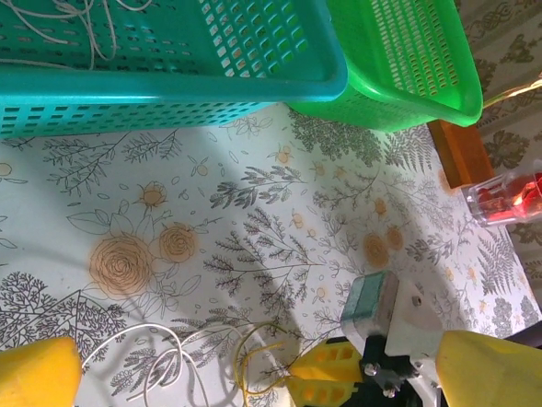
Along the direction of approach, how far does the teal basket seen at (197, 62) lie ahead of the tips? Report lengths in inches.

Around 10.5 in to go.

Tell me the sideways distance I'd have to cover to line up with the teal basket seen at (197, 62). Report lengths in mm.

49 mm left to line up with the teal basket seen at (197, 62).

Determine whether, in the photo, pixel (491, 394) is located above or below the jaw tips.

Pixel (491, 394) appears below the jaw tips in the photo.

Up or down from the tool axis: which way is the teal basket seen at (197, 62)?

For pointing at the teal basket seen at (197, 62), the required vertical shift in the tool frame is up.

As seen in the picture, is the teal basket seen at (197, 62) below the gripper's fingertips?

No.

